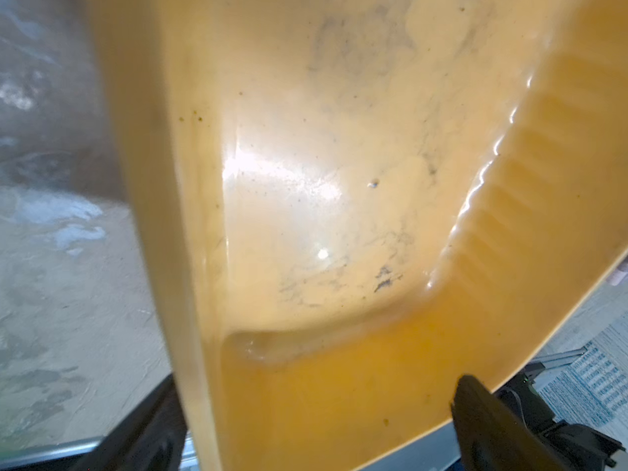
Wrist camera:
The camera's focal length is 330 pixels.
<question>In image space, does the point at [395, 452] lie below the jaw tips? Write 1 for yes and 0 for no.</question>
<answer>1</answer>
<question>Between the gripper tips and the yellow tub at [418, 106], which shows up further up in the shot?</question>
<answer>the yellow tub at [418, 106]</answer>
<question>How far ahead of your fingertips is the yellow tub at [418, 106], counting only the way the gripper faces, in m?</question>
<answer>0.07</answer>
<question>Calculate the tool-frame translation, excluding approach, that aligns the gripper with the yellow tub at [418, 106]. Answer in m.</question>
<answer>right 0.03, up 0.06</answer>
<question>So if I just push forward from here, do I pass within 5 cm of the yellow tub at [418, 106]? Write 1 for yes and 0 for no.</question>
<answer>0</answer>
